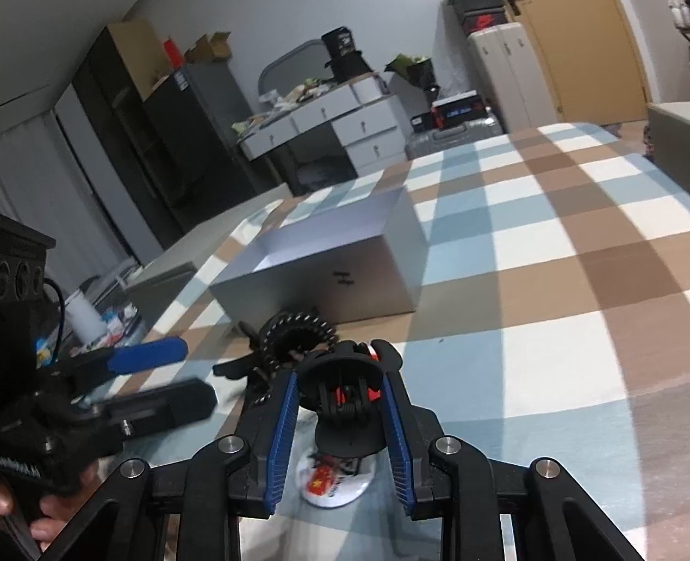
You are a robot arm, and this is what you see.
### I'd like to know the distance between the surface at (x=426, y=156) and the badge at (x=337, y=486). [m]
0.602 m

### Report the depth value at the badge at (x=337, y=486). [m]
0.139 m

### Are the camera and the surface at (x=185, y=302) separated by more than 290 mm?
Yes

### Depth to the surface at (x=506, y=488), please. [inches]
2.4 in

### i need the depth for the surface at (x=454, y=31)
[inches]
61.2 in

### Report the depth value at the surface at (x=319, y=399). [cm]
11.9 cm

